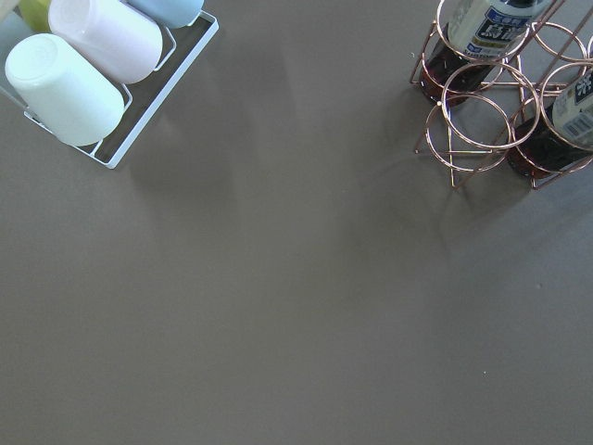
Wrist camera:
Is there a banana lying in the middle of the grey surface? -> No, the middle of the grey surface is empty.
Could you estimate how far the cup rack at pixel [154, 98] is from the camera? No need to be exact. -> 43 centimeters
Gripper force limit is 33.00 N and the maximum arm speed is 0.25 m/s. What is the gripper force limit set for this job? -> 33.00 N
Report the depth value at the spot at pixel [454, 355]. No need to be exact. -> 37 centimeters
Quick one: depth of the spot at pixel [220, 429]? No need to be exact. -> 36 centimeters
closest to cam between the spot at pixel [315, 409] and the spot at pixel [430, 109]? -> the spot at pixel [315, 409]
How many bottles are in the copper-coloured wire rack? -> Two bottles.
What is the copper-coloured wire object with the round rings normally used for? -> It is normally used for holding bottles or similar round items upright.
